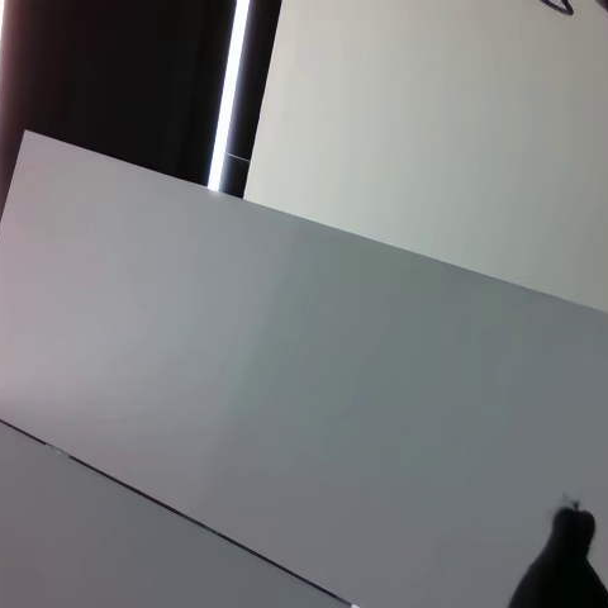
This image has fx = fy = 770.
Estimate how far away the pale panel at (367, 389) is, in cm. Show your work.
Physical span ≈ 37.8 cm
Edges: (308, 579), (410, 254)
Span in pixels = √((410 − 308)² + (579 − 254)²) = 341 px
Distance from the camera = focal length × physical span ÷ span in pixels = 770 × 37.8 ÷ 341 = 85.4 cm
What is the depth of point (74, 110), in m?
2.978
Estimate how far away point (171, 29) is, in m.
3.258
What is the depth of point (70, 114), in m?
2.967
